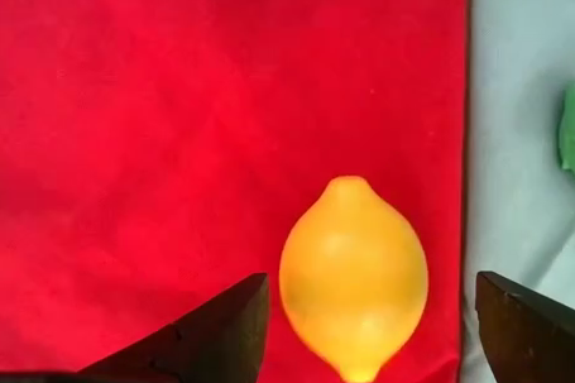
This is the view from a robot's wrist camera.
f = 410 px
Does hugging the left side of the frame give more or less clearance from the blue cloth seen at <522, 63> than hugging the right side? -> more
Imagine wiping the image blank with a sideways stroke beginning at the right border. Does the red cloth seen at <105, 138> vanish ahead of the centre point? -> no
If the red cloth seen at <105, 138> is the target, which direction of camera turn would correct the aim, left or right? -> left
When the blue cloth seen at <522, 63> is dragged toward the photo's centre, which side of it trails, right or left? -> right
